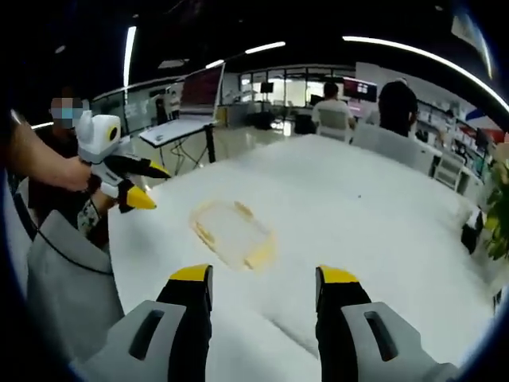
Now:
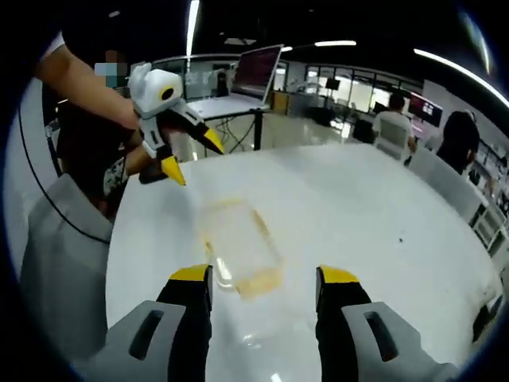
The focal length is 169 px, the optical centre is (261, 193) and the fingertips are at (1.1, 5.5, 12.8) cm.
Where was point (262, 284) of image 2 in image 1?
[262, 254]
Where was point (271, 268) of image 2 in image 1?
[265, 242]
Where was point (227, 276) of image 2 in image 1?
[232, 257]
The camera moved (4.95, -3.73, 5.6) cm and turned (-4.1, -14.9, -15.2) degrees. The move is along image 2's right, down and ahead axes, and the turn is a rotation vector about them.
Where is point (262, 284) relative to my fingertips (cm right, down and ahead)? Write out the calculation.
In image 1: (262, 254)
Lens distortion: too large to triangulate
Depth by eye ≈ 21.2 cm
Right of the camera ≈ 0.2 cm
Down from the camera ≈ 12.6 cm
Offset = (right, down, depth) − fingertips = (0.2, 12.6, 21.2) − (1.1, 5.5, 12.8) = (-0.9, 7.1, 8.4) cm
If I closed now, would that point be between the fingertips? no
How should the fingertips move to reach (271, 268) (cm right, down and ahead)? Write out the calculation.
In image 1: (265, 242)
Lens distortion: too large to triangulate
Depth by eye ≈ 23.7 cm
Right of the camera ≈ 1.5 cm
Down from the camera ≈ 11.3 cm
Offset = (right, down, depth) − fingertips = (1.5, 11.3, 23.7) − (1.1, 5.5, 12.8) = (0.4, 5.8, 10.9) cm
If I closed now, would that point be between the fingertips? no
